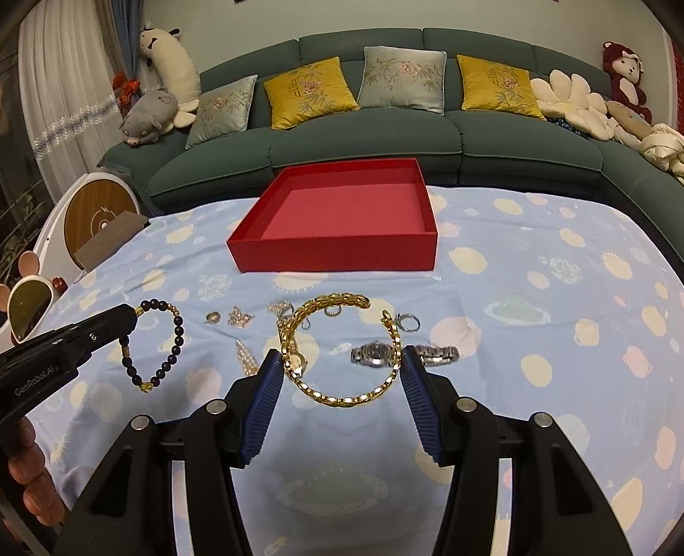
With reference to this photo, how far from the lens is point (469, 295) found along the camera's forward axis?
258mm

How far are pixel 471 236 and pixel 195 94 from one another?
75.86 inches

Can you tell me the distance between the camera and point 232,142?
3.485ft

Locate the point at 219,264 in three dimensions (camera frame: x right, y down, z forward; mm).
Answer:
(-174, -19, 363)

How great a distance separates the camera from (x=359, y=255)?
0.29 m

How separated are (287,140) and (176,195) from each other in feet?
1.91

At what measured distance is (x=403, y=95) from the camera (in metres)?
1.03

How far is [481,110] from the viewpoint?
95.7cm

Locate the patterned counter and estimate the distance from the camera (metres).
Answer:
(540,224), 0.329 metres

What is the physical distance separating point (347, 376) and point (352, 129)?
0.94 m

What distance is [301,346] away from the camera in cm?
24.4

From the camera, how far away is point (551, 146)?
2.366 feet

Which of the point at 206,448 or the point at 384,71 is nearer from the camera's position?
the point at 206,448

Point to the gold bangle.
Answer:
(340, 348)

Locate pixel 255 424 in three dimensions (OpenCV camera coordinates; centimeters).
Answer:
(-2.6, 4.5, 7.2)

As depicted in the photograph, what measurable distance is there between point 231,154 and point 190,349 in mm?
969

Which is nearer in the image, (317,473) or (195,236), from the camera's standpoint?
(317,473)

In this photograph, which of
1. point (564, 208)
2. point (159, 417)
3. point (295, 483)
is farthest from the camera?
point (564, 208)

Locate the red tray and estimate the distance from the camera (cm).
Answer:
(335, 255), 29.6 cm

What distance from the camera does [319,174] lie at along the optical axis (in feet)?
1.55
